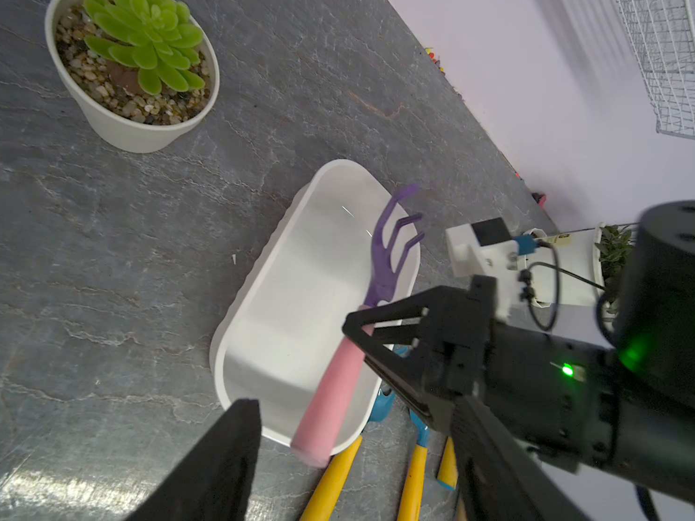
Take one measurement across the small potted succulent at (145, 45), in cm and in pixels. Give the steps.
Real size: about 8.3 cm
Opposite edges: (71, 93), (191, 16)
Size in pixels = sqrt((191 - 71)^2 + (93 - 16)^2) = 143 px
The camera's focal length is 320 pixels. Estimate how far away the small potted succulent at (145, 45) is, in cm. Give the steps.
Distance from the camera = focal length * real size / size in pixels = 320 * 8.3 / 143 = 18.6 cm
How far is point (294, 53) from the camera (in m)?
0.376
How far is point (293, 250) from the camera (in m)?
0.343
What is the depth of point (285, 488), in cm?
31.2
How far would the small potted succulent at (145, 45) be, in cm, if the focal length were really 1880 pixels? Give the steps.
Distance from the camera = focal length * real size / size in pixels = 1880 * 8.3 / 143 = 109.1 cm
